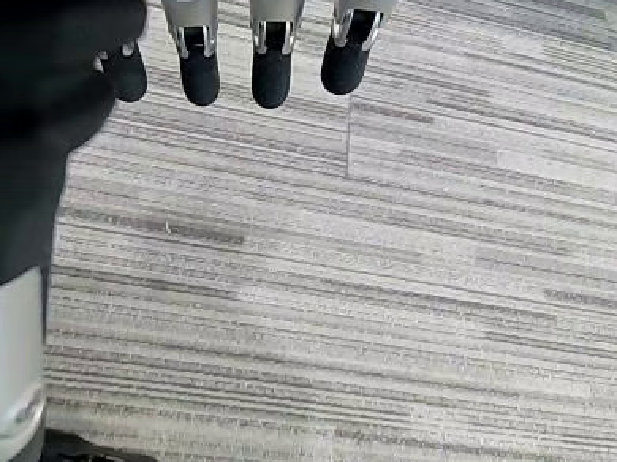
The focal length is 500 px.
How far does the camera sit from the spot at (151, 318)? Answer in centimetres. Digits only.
56

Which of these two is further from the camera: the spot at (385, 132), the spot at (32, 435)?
spot at (385, 132)

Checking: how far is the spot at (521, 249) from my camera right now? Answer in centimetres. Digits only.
75

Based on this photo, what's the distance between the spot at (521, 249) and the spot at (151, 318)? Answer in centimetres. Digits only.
51

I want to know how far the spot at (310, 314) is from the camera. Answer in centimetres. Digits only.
62

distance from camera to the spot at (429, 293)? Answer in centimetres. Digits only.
68

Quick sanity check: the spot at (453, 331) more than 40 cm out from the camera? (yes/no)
Yes

